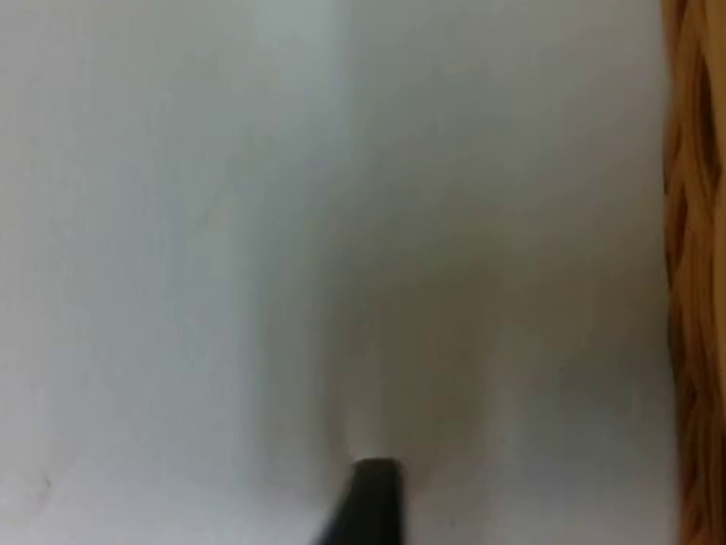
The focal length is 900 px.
I'd like the distance from the camera to the point at <621, 403>. Measure in cm. A rough figure will do.
14 cm

From where this photo was taken, how far away is the point at <471, 535>? Measure in cm. A rough figure will do.
14 cm

How far is the point at <287, 338> from me, looking through this camera? Measure in cm. A rough figure will do.
13 cm

Work out how far the point at <446, 53> is from the point at <287, 338>. Measure in cm. A rough figure will do.
5 cm

Looking at this photo, what's the depth of the point at <126, 8>? Measure in cm. A rough figure will do.
12 cm

Please give distance of the point at <126, 8> from the point at <621, 403>. Measure in cm. A rough figure will do.
9 cm

